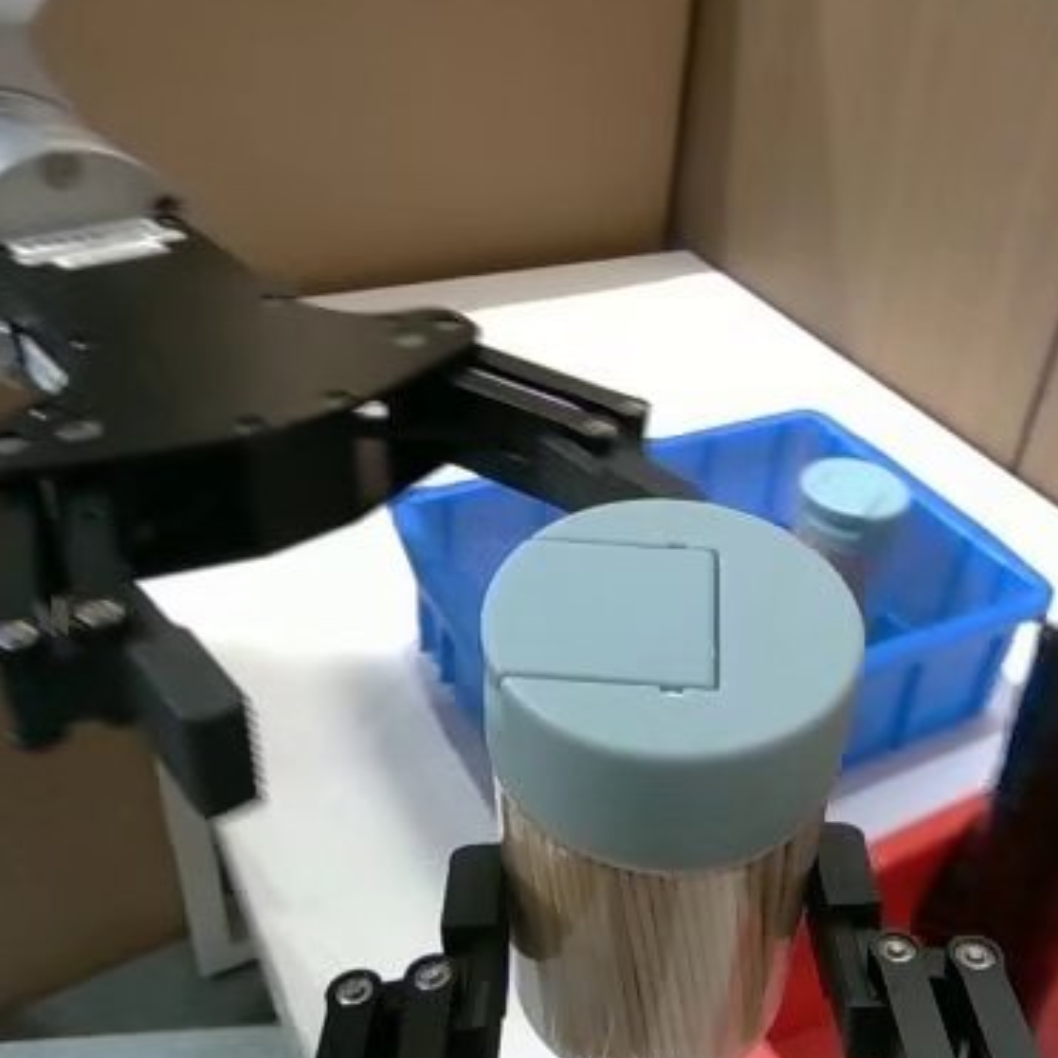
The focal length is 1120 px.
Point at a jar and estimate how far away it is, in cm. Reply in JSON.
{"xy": [666, 811], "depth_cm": 12.1}
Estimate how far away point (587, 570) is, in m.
0.14
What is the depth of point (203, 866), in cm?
97.8
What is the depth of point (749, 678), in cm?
12.5
